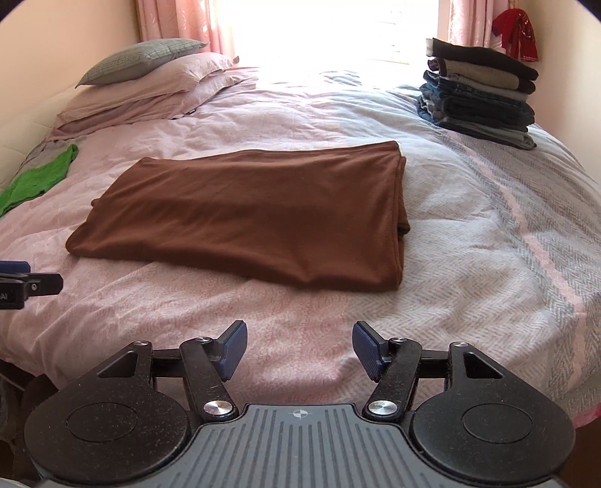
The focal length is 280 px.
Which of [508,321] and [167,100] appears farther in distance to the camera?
[167,100]

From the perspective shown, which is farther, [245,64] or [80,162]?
[245,64]

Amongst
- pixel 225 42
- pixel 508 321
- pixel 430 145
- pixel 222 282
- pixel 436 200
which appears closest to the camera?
pixel 508 321

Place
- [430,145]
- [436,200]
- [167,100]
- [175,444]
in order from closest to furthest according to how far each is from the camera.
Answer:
[175,444], [436,200], [430,145], [167,100]

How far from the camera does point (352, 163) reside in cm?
34.5

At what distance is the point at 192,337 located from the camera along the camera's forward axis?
20.9 cm

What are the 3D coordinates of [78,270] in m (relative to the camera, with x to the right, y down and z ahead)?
(-0.264, 0.015, 0.272)

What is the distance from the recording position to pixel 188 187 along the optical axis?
1.166 feet

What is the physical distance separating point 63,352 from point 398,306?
328 mm

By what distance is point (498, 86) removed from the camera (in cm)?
45.2

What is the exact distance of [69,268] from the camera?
27.6cm

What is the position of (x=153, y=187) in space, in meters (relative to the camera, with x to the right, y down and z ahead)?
(-0.201, -0.101, 0.359)

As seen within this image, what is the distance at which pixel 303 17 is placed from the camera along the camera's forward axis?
6.062 feet

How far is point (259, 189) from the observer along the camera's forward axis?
1.117 feet

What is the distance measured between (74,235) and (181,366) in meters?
0.351

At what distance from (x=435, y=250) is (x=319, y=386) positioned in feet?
0.595

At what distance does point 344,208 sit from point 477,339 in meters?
0.195

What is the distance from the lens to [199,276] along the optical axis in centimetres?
26.1

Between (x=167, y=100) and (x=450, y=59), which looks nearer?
(x=450, y=59)

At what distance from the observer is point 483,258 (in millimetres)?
251

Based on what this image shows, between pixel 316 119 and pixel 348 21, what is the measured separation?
7.517 feet

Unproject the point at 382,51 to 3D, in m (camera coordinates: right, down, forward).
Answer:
(0.851, -1.961, 2.050)

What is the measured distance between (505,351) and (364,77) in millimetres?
1143
